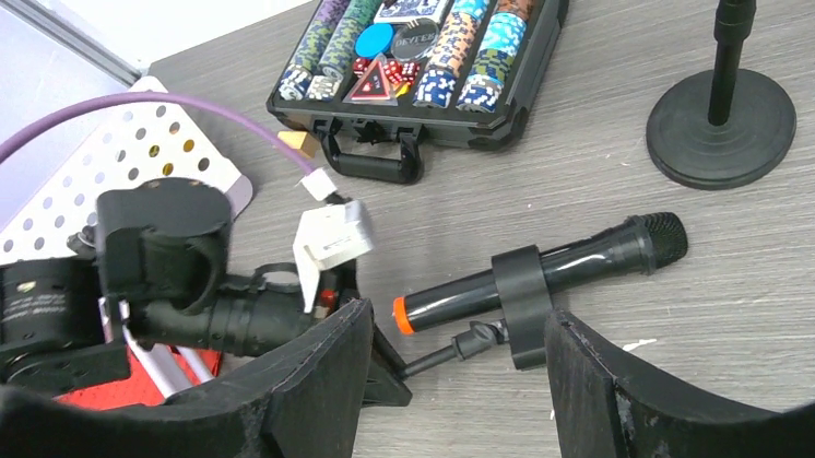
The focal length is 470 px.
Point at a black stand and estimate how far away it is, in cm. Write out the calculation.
Position in the image: (719, 147)
Opposite edges: (691, 76), (793, 139)
Size in the image = sqrt((793 - 691)^2 + (139 - 76)^2) = 120 px
Physical size ≈ 10.0 cm
Depth = focal length * physical size / size in the image = 470 * 10.0 / 120 = 39.2 cm
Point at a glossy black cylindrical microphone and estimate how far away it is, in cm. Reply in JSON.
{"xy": [638, 246], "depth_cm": 36.2}
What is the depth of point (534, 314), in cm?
36.7
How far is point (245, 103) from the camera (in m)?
0.71
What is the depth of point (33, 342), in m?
0.25
